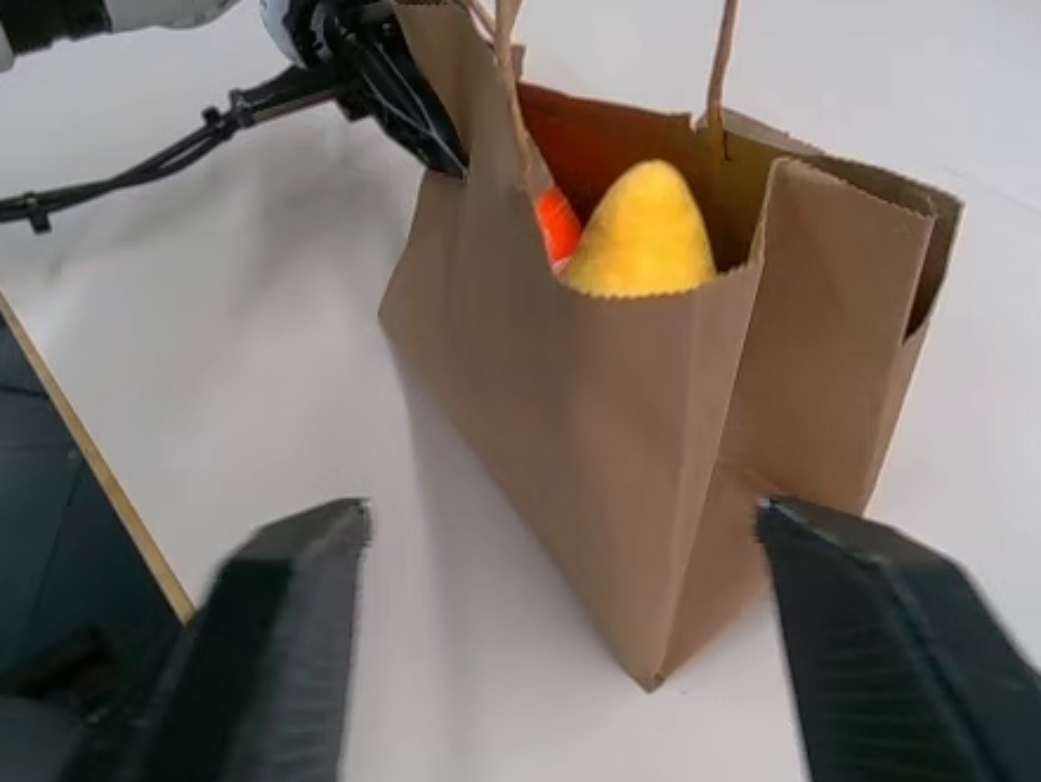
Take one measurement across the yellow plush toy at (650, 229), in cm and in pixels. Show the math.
Physical size ~ 3.4 cm
Edges: (577, 248), (701, 217)
Size in pixels = sqrt((701 - 577)**2 + (248 - 217)**2) = 128 px
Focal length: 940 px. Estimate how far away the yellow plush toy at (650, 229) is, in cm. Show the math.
Distance = focal length * physical size / size in pixels = 940 * 3.4 / 128 = 25.0 cm
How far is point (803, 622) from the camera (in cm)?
8.9
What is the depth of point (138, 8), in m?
0.350
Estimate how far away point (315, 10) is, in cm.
32.9
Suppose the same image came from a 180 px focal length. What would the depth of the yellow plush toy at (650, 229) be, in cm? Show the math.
Distance = focal length * physical size / size in pixels = 180 * 3.4 / 128 = 4.8 cm
